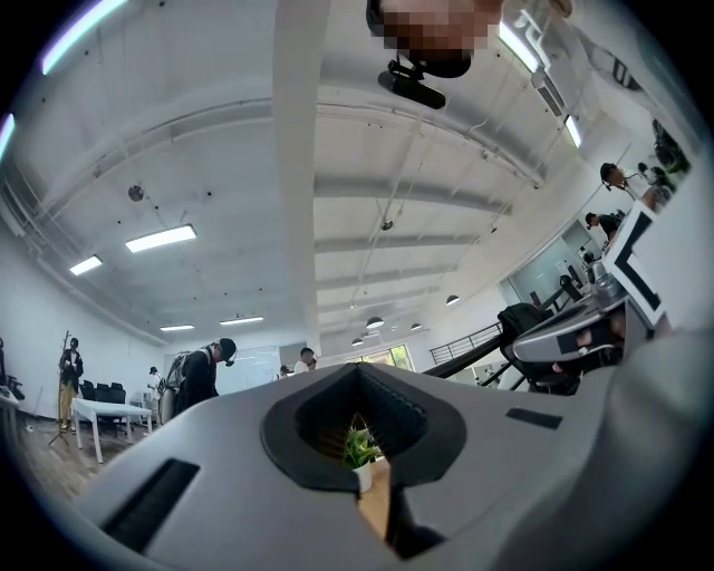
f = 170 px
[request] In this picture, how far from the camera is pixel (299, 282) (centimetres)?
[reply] 184.5 centimetres.
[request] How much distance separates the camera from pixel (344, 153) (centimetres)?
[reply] 209.1 centimetres.
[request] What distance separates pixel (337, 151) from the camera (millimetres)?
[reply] 2041 millimetres.
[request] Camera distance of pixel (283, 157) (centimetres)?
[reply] 74.3 centimetres.
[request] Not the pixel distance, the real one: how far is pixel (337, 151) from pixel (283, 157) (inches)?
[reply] 70.2 inches.
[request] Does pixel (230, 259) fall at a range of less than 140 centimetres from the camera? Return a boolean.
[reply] False
